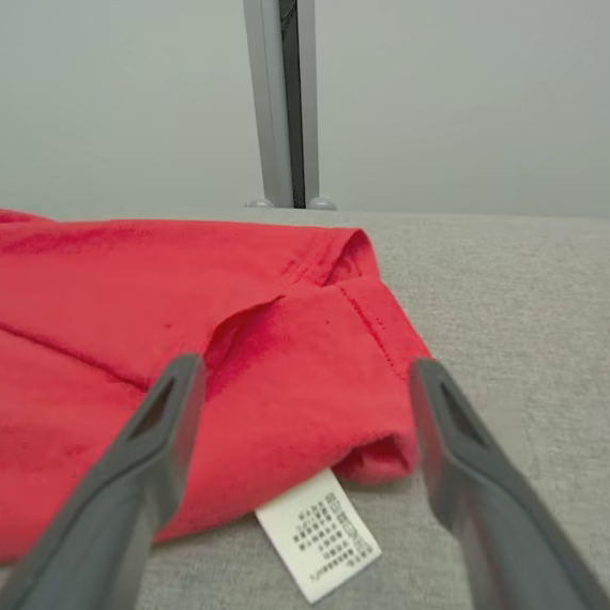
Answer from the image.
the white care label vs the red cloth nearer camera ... The white care label
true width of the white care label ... 1.0 inches
